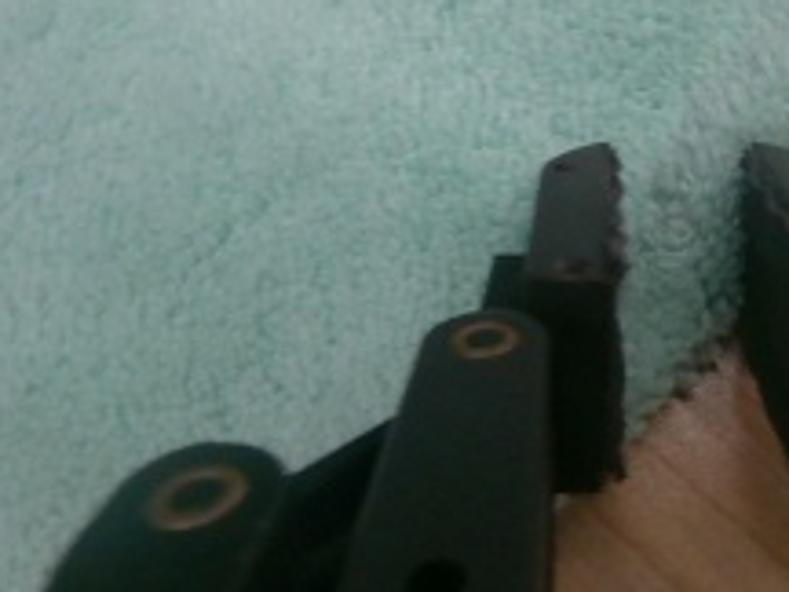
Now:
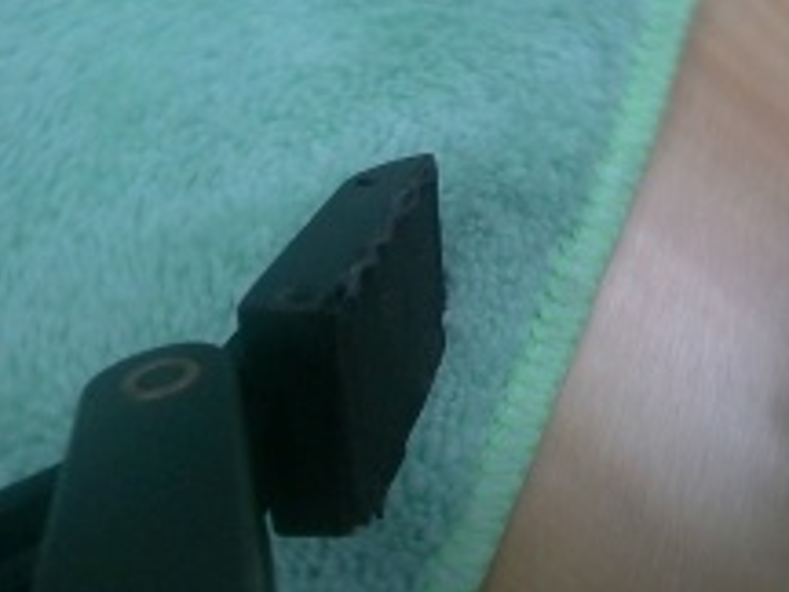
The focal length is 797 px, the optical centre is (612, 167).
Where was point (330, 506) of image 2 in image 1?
on the gripper
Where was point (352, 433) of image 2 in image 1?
on the gripper
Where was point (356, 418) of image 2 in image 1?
on the gripper
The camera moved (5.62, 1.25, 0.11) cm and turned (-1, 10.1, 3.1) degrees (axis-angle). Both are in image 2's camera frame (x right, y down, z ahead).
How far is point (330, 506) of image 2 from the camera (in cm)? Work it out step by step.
Same point in image 1: it moves with the camera, so can't triangulate
Depth ≈ 6.7 cm
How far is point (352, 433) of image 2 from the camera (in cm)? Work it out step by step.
Same point in image 1: it moves with the camera, so can't triangulate
Depth ≈ 6.6 cm
